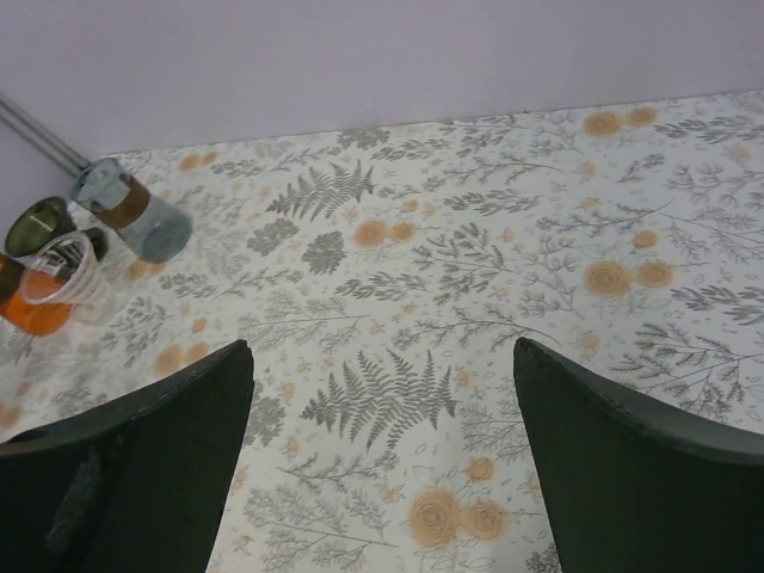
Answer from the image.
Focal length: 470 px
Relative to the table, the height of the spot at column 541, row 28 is 10 cm.
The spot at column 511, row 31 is 11 cm above the table.
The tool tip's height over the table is 29 cm.
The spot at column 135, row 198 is 9 cm above the table.
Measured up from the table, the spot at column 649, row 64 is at 4 cm.
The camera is 42 cm above the table.
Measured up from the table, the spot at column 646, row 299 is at 0 cm.
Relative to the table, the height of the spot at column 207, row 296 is 0 cm.
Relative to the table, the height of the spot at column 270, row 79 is 9 cm.
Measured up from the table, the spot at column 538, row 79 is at 4 cm.
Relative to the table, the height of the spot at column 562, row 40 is 9 cm.
